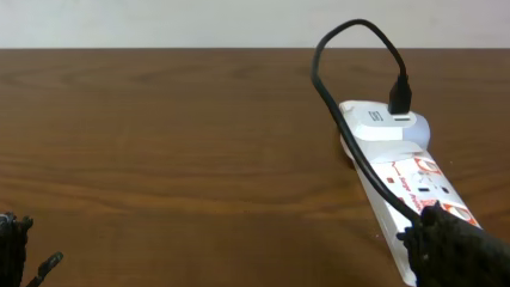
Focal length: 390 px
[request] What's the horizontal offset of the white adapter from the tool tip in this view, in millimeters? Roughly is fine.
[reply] 155 right
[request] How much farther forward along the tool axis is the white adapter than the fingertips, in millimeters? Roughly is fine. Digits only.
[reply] 220
